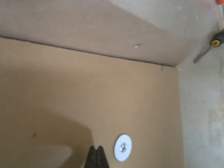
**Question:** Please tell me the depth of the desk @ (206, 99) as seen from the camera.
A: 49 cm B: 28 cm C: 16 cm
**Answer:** B

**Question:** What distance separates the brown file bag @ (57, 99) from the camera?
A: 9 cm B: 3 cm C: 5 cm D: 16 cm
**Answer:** A

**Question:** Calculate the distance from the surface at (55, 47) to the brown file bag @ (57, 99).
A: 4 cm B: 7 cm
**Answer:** A

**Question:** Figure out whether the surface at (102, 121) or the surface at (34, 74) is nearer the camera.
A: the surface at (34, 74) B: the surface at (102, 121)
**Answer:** A

